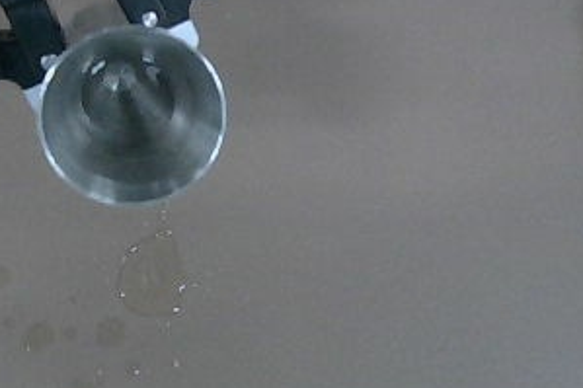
Q: gripper aperture needed for the shiny steel conical cup at pixel <131, 114>?
A: 1.8 inches
Q: Range to the shiny steel conical cup at pixel <131, 114>?
A: 9.3 inches
